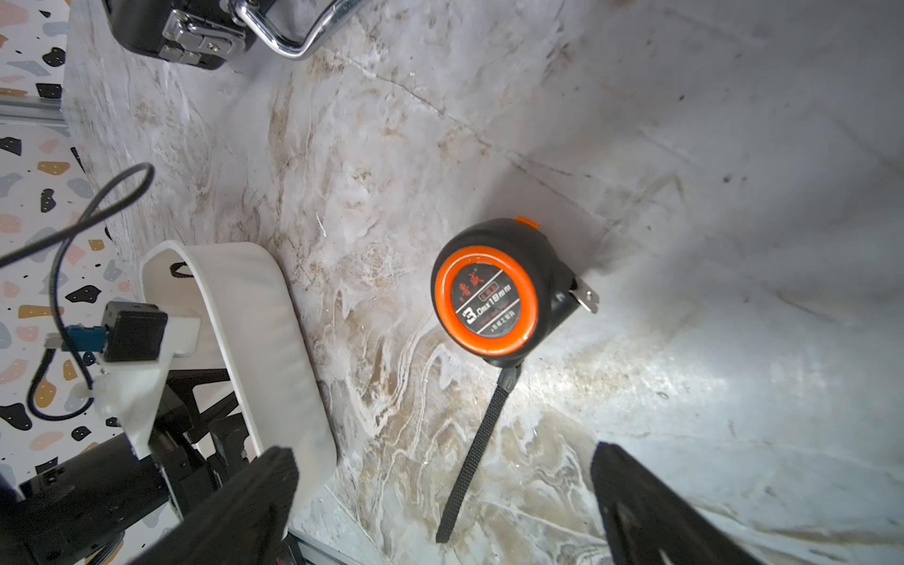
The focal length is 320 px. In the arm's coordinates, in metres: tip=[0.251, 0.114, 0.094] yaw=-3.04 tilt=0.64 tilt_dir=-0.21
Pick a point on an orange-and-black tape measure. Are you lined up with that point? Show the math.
Orange-and-black tape measure: at (490, 297)
Going straight down, the gripper lands at: (540, 349)
Error right in the image ≈ -0.011 m
Error up in the image ≈ 0.034 m
Image right, in the arm's axes = (cos(yaw), sin(yaw)) = (cos(-3.04), sin(-3.04)) = (-0.995, -0.101)
Image up, in the arm's axes = (-sin(yaw), cos(yaw)) = (0.101, -0.995)
Move = error right × image right + error up × image up = -0.011 × (-0.995, -0.101) + 0.034 × (0.101, -0.995) = (0.014, -0.033) m
Goal = tip + move = (0.251, 0.114) + (0.014, -0.033) = (0.265, 0.081) m
Length of the move = √(0.014² + (-0.033)²) = 0.036 m
Lined up (within 0.02 m)? 0.036 ≥ 0.02, so no
